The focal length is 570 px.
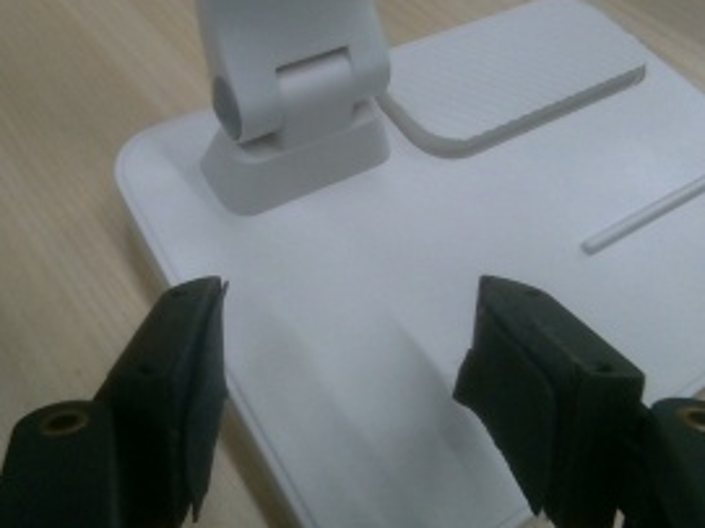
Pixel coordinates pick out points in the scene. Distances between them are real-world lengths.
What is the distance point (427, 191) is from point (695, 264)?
67 mm

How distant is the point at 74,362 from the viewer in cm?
12.4

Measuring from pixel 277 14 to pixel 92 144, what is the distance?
80mm

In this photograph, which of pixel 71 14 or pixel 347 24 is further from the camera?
pixel 71 14

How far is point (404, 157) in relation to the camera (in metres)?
0.15

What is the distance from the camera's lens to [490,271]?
0.444 feet

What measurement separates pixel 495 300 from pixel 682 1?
0.23m

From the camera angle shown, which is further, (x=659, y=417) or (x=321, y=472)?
(x=321, y=472)

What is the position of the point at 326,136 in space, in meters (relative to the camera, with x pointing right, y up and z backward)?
(-0.006, 0.030, -0.134)

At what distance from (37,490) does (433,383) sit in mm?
82

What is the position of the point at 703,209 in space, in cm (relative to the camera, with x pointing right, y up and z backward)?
(9.0, 1.4, -15.5)

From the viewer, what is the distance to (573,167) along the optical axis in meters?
0.15

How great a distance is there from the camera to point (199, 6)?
0.11m

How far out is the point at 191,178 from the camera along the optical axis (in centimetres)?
13.7

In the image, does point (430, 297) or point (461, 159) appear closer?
point (430, 297)

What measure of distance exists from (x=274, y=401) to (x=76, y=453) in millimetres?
57

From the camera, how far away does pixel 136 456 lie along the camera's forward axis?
65 mm

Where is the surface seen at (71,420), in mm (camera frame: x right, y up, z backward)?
(-33, -18, -62)

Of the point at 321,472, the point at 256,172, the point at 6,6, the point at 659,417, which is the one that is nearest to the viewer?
the point at 659,417

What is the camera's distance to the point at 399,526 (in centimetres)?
10.4

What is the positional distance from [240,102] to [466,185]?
6.2 centimetres

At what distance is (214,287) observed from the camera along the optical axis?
9.0 centimetres

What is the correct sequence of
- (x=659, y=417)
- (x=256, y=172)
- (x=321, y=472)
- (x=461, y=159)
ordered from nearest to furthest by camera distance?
(x=659, y=417) < (x=321, y=472) < (x=256, y=172) < (x=461, y=159)
